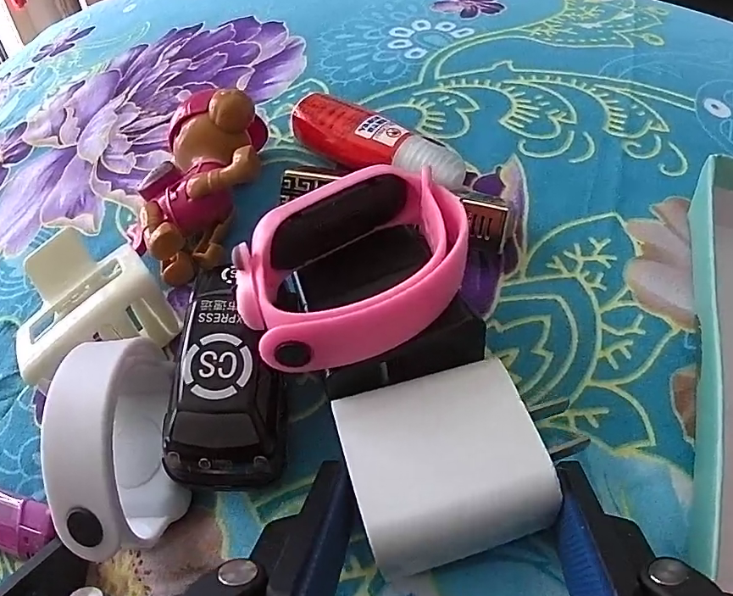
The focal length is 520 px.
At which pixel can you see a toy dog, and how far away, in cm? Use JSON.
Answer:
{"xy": [195, 175], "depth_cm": 17.4}

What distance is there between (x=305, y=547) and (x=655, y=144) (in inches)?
8.09

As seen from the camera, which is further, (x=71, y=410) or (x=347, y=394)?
(x=347, y=394)

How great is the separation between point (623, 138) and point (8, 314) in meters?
0.274

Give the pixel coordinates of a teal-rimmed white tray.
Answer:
[703,310]

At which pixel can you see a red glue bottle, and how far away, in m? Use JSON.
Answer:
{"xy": [347, 124], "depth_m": 0.194}

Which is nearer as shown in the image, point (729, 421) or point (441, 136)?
point (729, 421)

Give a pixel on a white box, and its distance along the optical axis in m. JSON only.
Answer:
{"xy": [441, 471], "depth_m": 0.104}

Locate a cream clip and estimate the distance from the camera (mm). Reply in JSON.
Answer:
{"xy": [85, 302], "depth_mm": 140}

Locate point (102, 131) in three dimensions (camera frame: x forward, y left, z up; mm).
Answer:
(256, 151, 94)

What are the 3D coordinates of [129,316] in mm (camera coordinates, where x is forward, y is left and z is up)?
(142, 70, -4)

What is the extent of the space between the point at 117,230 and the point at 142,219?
0.039 meters

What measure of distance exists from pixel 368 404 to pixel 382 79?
17.7 centimetres

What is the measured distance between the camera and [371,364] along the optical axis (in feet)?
0.392

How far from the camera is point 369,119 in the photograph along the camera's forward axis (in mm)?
195

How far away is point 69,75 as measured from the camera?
32.6cm

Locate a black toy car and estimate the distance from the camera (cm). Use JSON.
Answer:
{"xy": [224, 403], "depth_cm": 11.5}

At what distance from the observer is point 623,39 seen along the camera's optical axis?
24.0 cm

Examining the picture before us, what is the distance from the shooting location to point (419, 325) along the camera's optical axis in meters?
0.117

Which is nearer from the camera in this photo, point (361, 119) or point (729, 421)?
point (729, 421)

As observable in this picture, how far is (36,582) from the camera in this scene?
104 mm

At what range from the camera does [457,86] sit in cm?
22.8

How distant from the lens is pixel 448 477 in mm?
103
